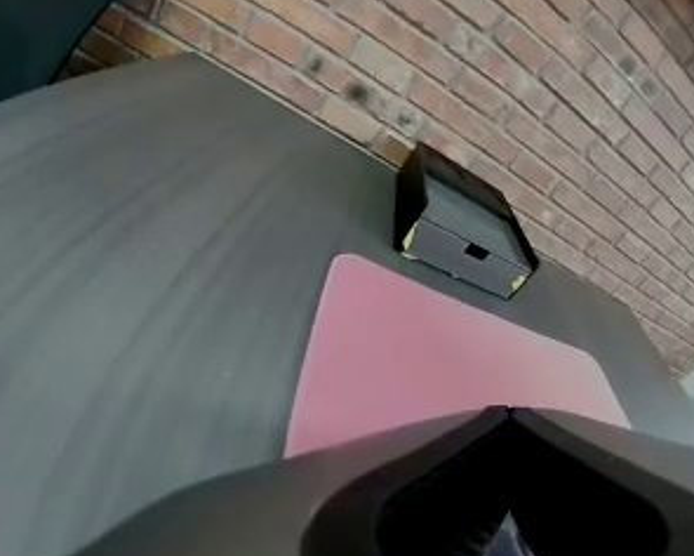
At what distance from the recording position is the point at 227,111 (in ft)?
1.70

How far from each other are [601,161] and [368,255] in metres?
0.55

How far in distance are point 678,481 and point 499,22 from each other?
2.205 feet

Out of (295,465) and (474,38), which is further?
(474,38)

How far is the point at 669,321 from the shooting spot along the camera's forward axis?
799mm

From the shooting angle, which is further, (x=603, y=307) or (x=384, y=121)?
(x=603, y=307)

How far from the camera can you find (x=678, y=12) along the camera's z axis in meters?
0.35

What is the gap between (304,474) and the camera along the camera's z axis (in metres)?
0.08

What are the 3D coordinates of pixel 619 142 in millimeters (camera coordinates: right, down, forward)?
(536, -283, 540)

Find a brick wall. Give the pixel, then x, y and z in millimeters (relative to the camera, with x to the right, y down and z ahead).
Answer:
(521, 1), at (251, -477, 448)

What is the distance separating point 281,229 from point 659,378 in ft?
2.47

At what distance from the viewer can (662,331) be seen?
0.82 metres

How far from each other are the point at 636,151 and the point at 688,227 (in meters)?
0.31

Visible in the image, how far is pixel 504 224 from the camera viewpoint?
21.81 inches

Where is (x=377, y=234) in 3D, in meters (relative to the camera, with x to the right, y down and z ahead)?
(0.038, -0.057, 0.472)

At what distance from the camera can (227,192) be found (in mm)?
393

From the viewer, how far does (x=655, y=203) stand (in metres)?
0.59

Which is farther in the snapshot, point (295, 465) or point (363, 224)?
point (363, 224)
